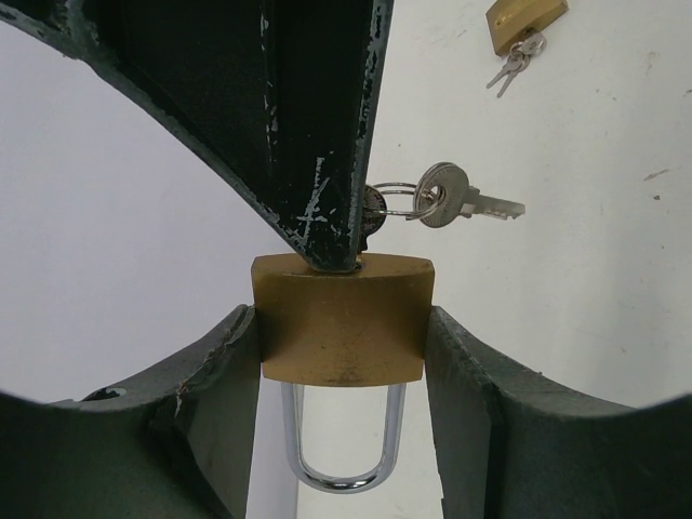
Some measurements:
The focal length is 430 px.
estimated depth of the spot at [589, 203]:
33.2 cm
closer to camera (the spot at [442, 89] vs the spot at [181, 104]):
the spot at [181, 104]
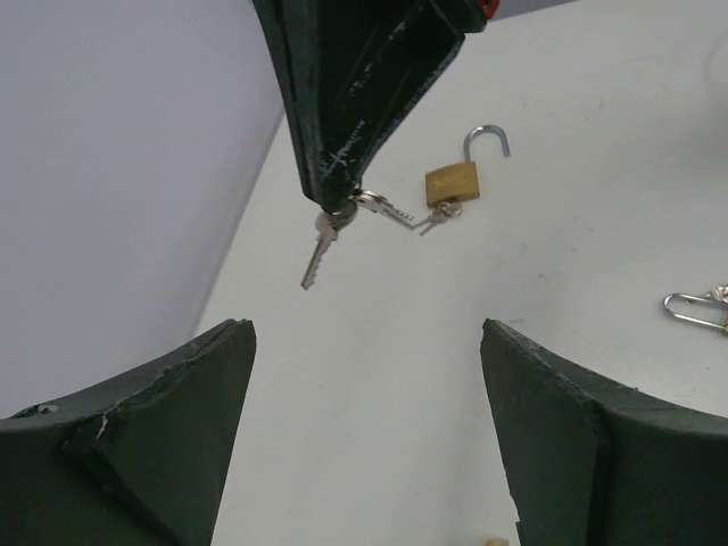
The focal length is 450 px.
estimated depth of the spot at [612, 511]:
7.0 cm
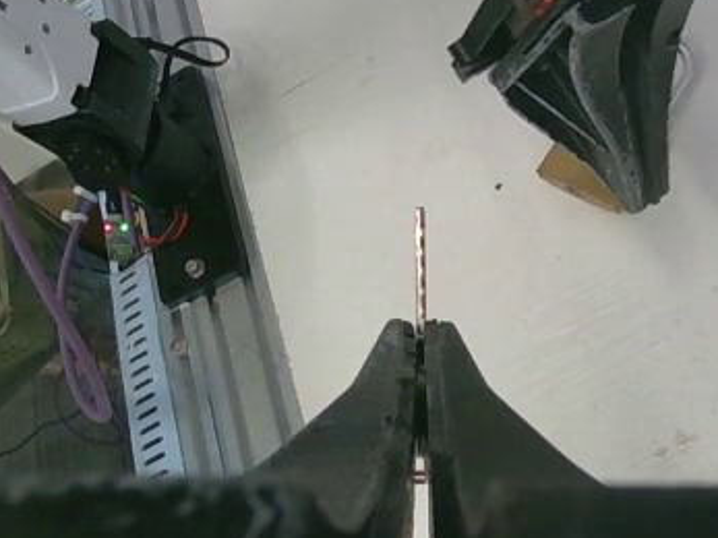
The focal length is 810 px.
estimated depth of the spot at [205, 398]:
54.9 cm
